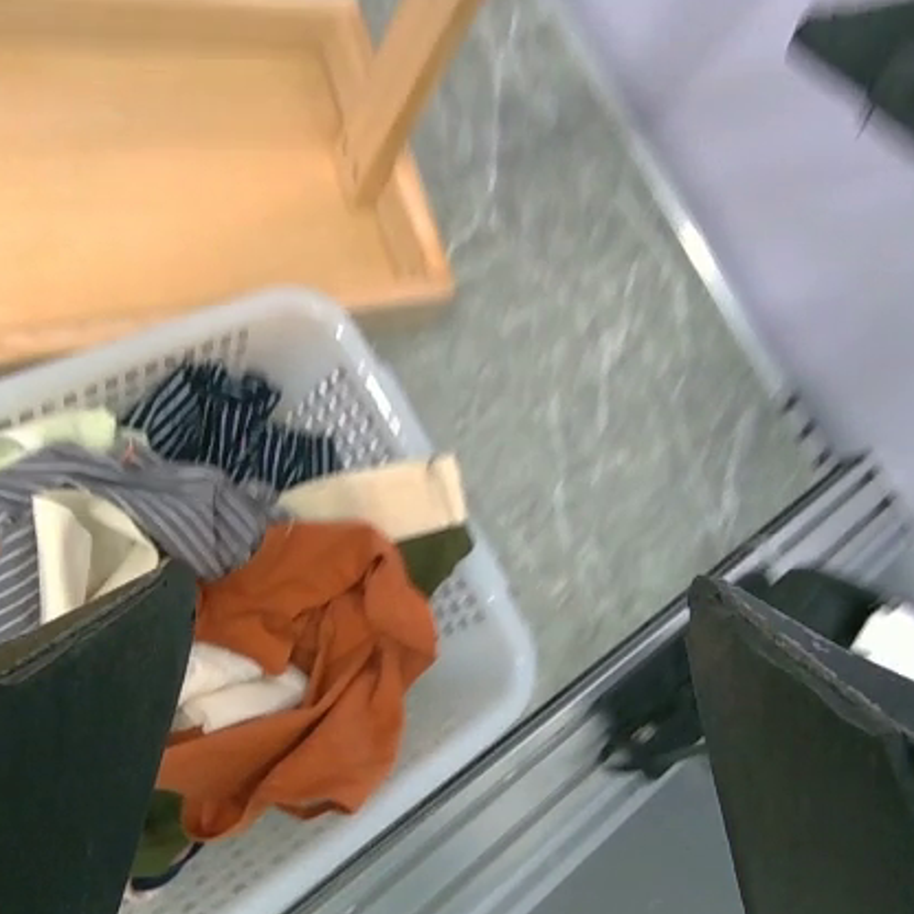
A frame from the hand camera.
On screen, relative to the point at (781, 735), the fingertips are higher.
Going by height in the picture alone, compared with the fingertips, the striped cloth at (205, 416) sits higher.
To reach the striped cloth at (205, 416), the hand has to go left.
